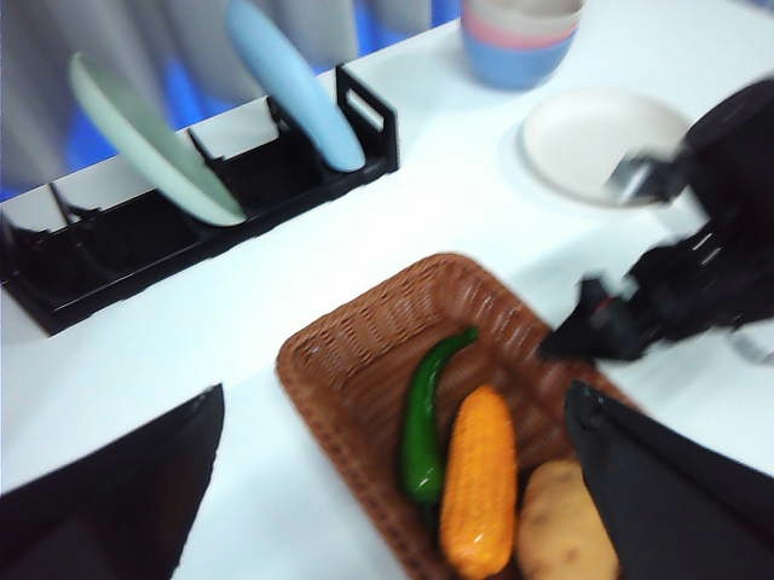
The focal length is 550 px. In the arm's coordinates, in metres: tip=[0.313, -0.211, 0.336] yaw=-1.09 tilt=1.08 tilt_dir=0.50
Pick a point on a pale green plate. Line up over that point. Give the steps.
Pale green plate: at (139, 139)
Spot straight below the gripper: below the picture
Error right in the picture ≈ -0.205 m
Error up in the picture ≈ 0.311 m
Picture right, in the arm's axes = (cos(yaw), sin(yaw)) = (cos(-1.09), sin(-1.09)) = (0.462, -0.887)
Picture up, in the arm's axes = (-sin(yaw), cos(yaw)) = (0.887, 0.462)
Move = error right × picture right + error up × picture up = -0.205 × (0.462, -0.887) + 0.311 × (0.887, 0.462) = (0.181, 0.326) m
Goal = tip + move = (0.313, -0.211) + (0.181, 0.326) = (0.494, 0.115) m
Length of the move = √(0.181² + 0.326²) = 0.373 m
Lined up to begin with (within 0.02 m)? 0.373 ≥ 0.02, so no
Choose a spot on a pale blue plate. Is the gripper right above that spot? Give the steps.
Pale blue plate: at (296, 83)
Spot straight below the gripper: below the picture
Error right in the picture ≈ -0.088 m
Error up in the picture ≈ 0.382 m
Picture right, in the arm's axes = (cos(yaw), sin(yaw)) = (cos(-1.09), sin(-1.09)) = (0.462, -0.887)
Picture up, in the arm's axes = (-sin(yaw), cos(yaw)) = (0.887, 0.462)
Move = error right × picture right + error up × picture up = -0.088 × (0.462, -0.887) + 0.382 × (0.887, 0.462) = (0.298, 0.255) m
Goal = tip + move = (0.313, -0.211) + (0.298, 0.255) = (0.611, 0.044) m
Length of the move = √(0.298² + 0.255²) = 0.392 m
Lined up (within 0.02 m)? 0.392 ≥ 0.02, so no
